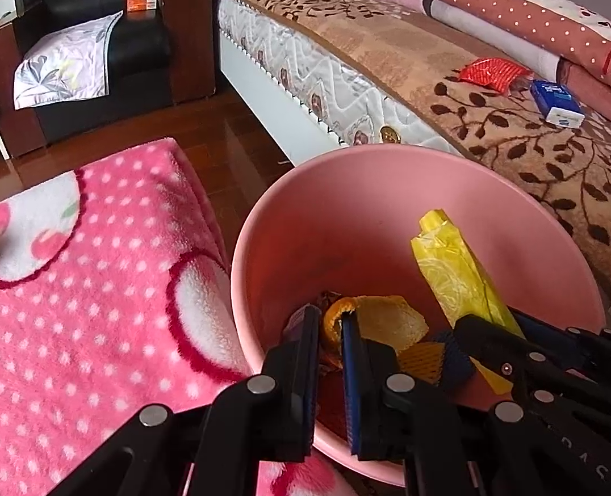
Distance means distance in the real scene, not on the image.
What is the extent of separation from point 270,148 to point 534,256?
95.1 cm

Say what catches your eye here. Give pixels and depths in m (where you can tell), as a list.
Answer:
- pink dotted blanket (22, 356)
- bed (448, 72): 0.399 m

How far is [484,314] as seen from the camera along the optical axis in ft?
0.47

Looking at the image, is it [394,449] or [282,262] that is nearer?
[394,449]

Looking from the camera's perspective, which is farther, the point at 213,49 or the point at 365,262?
the point at 213,49

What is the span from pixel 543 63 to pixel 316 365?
59.1 cm

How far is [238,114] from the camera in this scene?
119.3 centimetres

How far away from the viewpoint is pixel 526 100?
13.94 inches

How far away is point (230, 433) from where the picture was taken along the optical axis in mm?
63

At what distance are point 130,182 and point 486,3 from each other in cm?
61.2

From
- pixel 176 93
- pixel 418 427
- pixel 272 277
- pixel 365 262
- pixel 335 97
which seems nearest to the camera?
pixel 418 427

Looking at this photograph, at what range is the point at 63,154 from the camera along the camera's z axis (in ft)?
3.38

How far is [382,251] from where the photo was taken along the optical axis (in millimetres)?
306

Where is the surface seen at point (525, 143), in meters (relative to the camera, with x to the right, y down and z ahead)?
(0.237, -0.112, 0.312)

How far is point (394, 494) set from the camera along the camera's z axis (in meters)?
0.28

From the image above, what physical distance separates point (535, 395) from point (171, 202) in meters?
0.23

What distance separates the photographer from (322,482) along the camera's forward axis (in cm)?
12.9

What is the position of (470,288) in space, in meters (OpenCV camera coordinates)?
(0.076, 0.020, 0.148)
